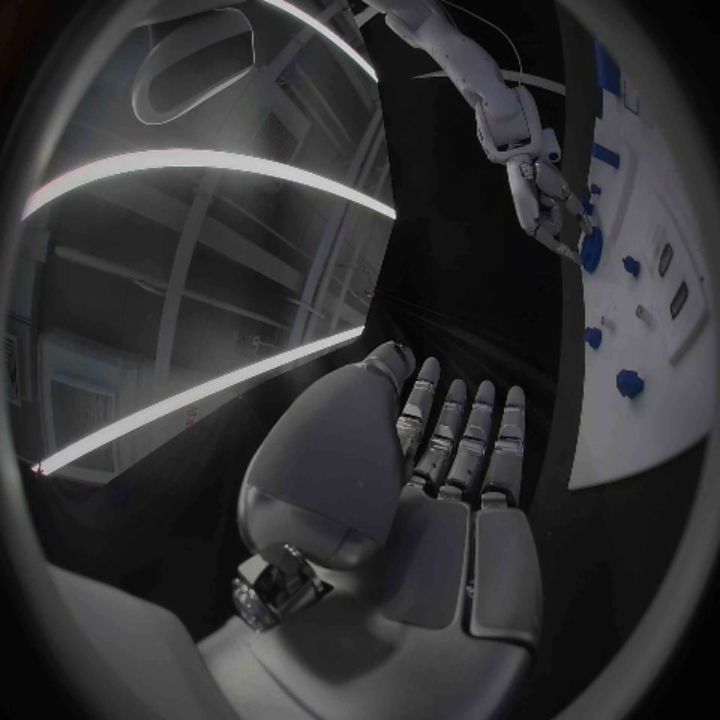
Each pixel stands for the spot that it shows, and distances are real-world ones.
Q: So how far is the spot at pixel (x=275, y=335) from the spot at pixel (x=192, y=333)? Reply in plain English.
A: ~1.0 m
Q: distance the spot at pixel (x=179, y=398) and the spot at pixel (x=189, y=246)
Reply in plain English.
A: Around 1.1 m, point to point.
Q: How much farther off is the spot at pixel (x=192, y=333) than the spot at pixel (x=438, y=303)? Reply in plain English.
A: It's 0.3 m farther away.
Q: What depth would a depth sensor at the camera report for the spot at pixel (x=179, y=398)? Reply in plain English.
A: The spot at pixel (x=179, y=398) sits about 0.9 m away.
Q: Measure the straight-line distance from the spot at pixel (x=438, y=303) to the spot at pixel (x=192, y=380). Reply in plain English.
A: 2.4 m or so.
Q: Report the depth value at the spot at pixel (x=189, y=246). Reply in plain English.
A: The spot at pixel (x=189, y=246) sits about 1.2 m away.
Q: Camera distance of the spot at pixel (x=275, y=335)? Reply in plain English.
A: Estimated at 2.5 m.
